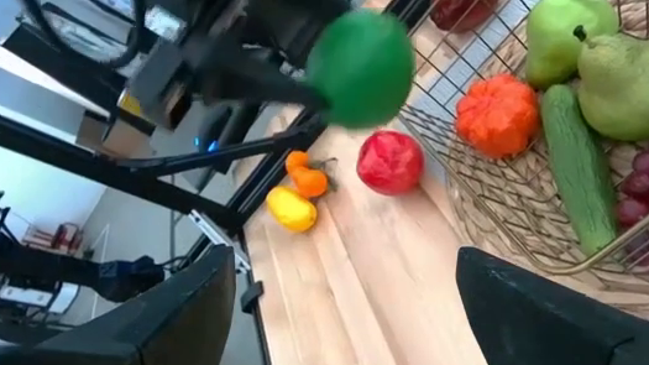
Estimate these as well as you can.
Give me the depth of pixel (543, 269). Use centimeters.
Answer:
34.7 centimeters
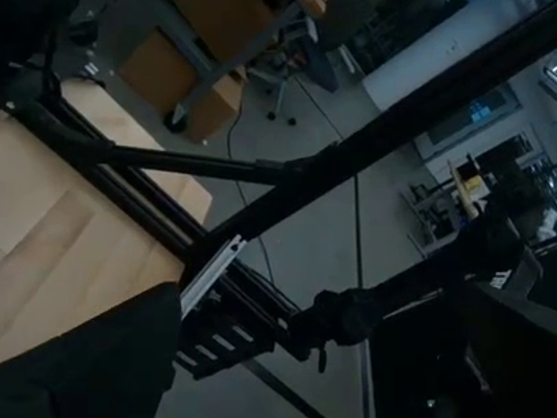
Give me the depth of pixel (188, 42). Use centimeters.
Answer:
225.6 centimeters
